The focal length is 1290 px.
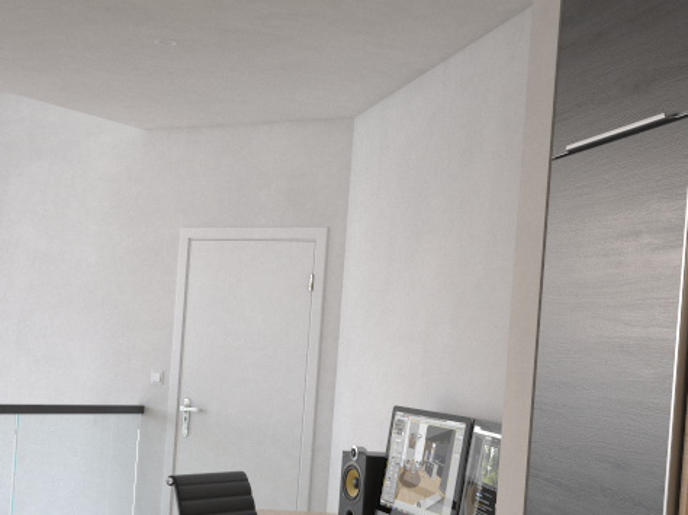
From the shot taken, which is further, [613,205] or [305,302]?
[305,302]

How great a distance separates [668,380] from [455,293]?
287cm

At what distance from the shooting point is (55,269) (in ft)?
25.5

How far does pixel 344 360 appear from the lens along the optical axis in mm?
6569

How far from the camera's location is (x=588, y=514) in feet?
7.90

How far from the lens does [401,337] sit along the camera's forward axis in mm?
5668

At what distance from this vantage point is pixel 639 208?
92.3 inches

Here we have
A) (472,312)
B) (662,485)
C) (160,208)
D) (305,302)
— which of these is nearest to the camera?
(662,485)

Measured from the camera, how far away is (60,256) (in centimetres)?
778

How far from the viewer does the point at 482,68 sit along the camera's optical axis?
499cm

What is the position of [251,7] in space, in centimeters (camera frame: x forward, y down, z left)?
(474, -90, 34)

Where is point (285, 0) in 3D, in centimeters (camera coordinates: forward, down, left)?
(463, -90, 21)

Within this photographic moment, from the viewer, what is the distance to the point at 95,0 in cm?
473

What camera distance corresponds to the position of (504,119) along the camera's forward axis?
15.5ft

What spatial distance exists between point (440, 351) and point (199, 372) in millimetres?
2347

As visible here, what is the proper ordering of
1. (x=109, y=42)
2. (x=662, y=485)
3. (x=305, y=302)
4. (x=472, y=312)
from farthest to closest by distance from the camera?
(x=305, y=302) > (x=109, y=42) > (x=472, y=312) > (x=662, y=485)

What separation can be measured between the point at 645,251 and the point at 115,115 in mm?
5145

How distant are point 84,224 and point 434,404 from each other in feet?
10.8

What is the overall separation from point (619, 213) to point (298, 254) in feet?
14.9

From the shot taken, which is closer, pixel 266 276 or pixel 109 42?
pixel 109 42

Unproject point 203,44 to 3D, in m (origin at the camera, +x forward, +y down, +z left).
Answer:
(5.33, -0.87, 0.58)

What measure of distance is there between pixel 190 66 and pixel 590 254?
3528 mm

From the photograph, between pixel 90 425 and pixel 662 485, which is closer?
pixel 662 485
